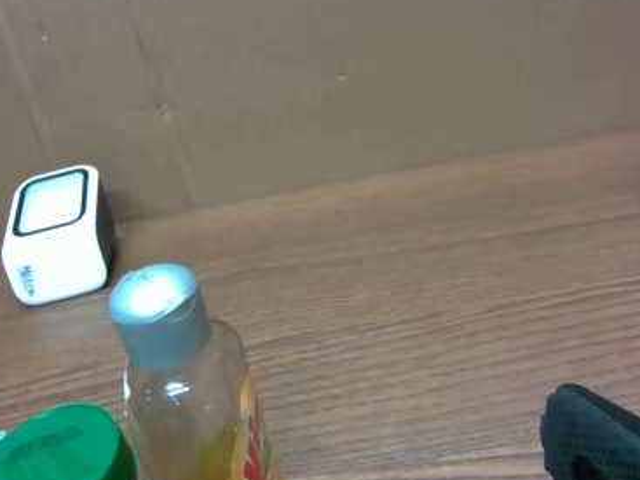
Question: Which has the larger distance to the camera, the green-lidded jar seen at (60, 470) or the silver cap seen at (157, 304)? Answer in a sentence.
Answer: Of the green-lidded jar seen at (60, 470) and the silver cap seen at (157, 304), the more remote from the camera is the green-lidded jar.

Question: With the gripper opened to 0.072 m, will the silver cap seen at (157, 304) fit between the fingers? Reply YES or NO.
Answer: YES.

